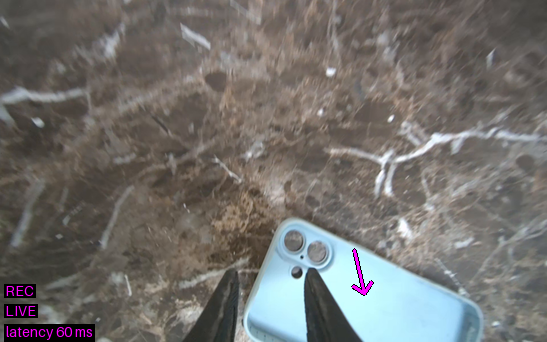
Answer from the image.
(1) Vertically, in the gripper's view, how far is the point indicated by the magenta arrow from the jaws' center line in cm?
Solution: 4.2 down
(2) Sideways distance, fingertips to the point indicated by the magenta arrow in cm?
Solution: 6.5 right
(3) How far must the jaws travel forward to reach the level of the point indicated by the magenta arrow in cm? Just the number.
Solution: 2.1
